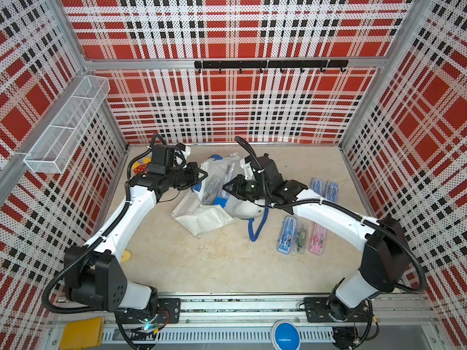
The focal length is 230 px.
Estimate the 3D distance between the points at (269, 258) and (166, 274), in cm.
38.0
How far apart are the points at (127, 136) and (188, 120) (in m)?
0.35
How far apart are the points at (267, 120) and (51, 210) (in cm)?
97.1
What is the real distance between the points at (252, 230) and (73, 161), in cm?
71.0
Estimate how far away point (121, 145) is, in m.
1.23
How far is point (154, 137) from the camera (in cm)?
65.6
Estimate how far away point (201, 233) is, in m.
0.90
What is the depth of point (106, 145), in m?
1.11
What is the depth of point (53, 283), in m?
0.38
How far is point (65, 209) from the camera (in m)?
0.83
